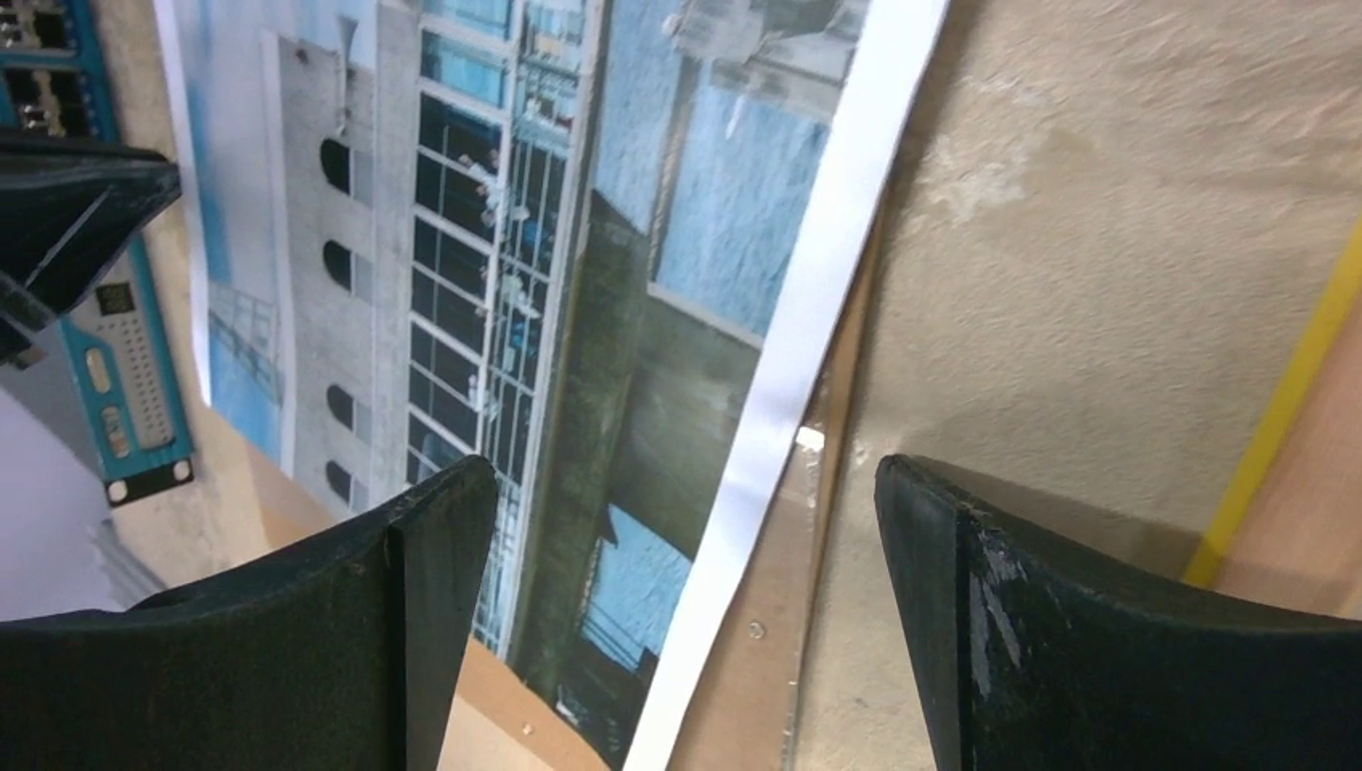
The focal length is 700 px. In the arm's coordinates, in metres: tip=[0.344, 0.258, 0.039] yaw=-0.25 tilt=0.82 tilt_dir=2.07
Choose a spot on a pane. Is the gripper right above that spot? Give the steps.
Pane: pixel (461, 68)
Spot straight below the gripper: (738, 438)
Error right in the picture ≈ -0.084 m
Error up in the picture ≈ 0.087 m
Picture right, in the arm's axes = (cos(yaw), sin(yaw)) = (cos(-0.25), sin(-0.25)) = (0.969, -0.247)
Picture up, in the arm's axes = (-sin(yaw), cos(yaw)) = (0.247, 0.969)
Move = error right × picture right + error up × picture up = -0.084 × (0.969, -0.247) + 0.087 × (0.247, 0.969) = (-0.060, 0.105) m
Goal = tip + move = (0.344, 0.258) + (-0.060, 0.105) = (0.284, 0.363) m
Length of the move = √((-0.060)² + 0.105²) = 0.121 m
Lined up (within 0.02 m)? 0.121 ≥ 0.02, so no
